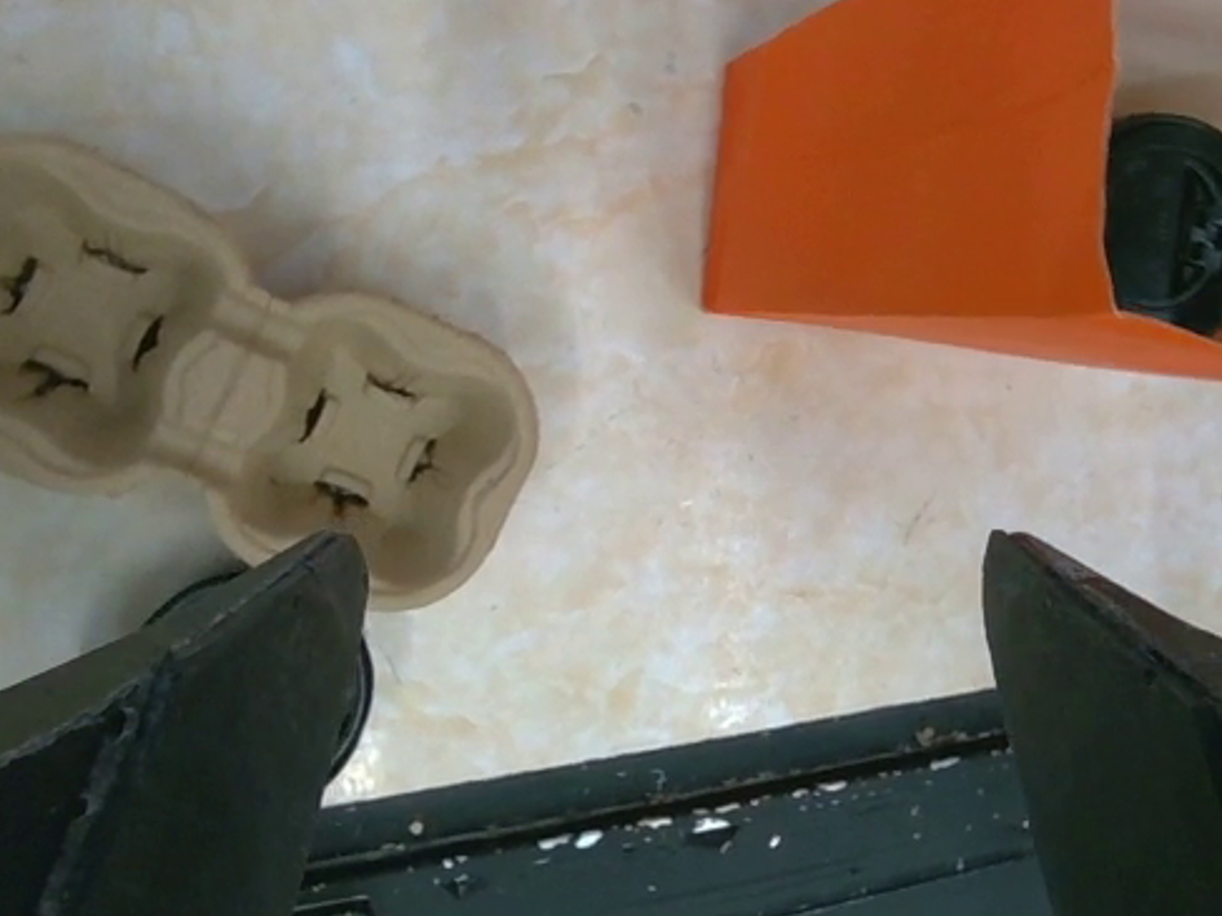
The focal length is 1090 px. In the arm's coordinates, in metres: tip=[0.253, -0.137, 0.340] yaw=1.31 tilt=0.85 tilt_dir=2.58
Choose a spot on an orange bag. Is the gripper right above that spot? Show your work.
Orange bag: pixel (914, 131)
Where the gripper would land: (426, 411)
Offset right in the picture: about 0.122 m
Offset up in the picture: about 0.089 m
Picture right, in the arm's axes = (cos(yaw), sin(yaw)) = (cos(1.31), sin(1.31)) = (0.258, 0.966)
Picture up, in the arm's axes = (-sin(yaw), cos(yaw)) = (-0.966, 0.258)
Move = offset right * picture right + offset up * picture up = 0.122 * (0.258, 0.966) + 0.089 * (-0.966, 0.258) = (-0.054, 0.141) m
New position = tip + move = (0.253, -0.137) + (-0.054, 0.141) = (0.199, 0.004) m
Length of the move = sqrt((-0.054)^2 + 0.141^2) = 0.151 m
Lined up (within 0.02 m)? 0.151 >= 0.02, so no
